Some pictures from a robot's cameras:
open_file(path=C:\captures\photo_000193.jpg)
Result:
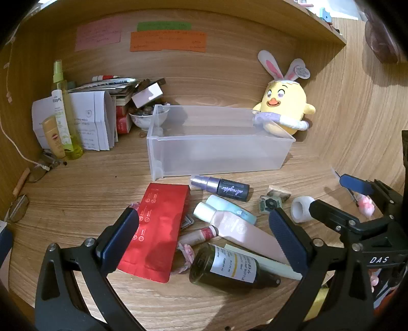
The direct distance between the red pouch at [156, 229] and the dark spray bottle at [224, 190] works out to 11cm.
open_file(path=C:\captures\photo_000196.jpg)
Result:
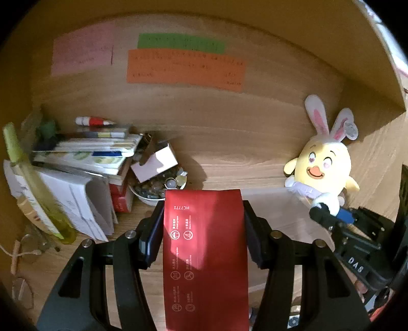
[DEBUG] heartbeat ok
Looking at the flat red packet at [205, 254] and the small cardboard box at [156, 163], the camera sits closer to the flat red packet.
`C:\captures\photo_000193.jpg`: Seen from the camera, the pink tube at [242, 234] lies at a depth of 17cm.
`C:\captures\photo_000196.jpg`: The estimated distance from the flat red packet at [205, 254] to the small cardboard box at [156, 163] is 19cm.
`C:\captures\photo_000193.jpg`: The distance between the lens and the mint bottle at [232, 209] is 20cm.
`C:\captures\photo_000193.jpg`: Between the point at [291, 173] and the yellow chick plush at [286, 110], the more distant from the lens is the yellow chick plush at [286, 110].
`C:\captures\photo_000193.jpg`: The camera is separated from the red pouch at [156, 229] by 15cm.
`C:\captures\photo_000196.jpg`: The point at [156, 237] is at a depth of 8cm.
